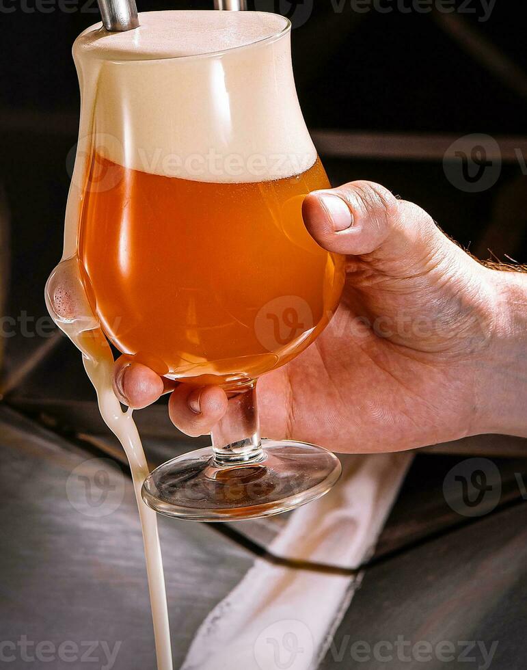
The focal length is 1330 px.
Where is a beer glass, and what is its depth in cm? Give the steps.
Location: (207, 240)
Edge pixels: (176, 11), (245, 517)
Size in the image = sqrt((245 - 176)^2 + (517 - 11)^2) = 511 px
Physical size ≈ 16.4 cm
Distance = focal length * physical size / size in the image = 1330 * 16.4 / 511 = 42.7 cm
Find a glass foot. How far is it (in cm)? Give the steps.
Location: (240, 483)
Edge pixels: (143, 496), (340, 470)
Size in the image = sqrt((340 - 143)^2 + (496 - 470)^2) = 199 px
Physical size ≈ 6.9 cm
Distance = focal length * physical size / size in the image = 1330 * 6.9 / 199 = 46.1 cm
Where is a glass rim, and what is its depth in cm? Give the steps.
Location: (208, 53)
Edge pixels: (91, 55), (290, 29)
Size in the image = sqrt((290 - 91)^2 + (55 - 29)^2) = 201 px
Physical size ≈ 6.3 cm
Distance = focal length * physical size / size in the image = 1330 * 6.3 / 201 = 41.7 cm
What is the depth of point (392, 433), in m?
0.616
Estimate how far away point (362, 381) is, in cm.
61.4
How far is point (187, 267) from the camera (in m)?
0.421
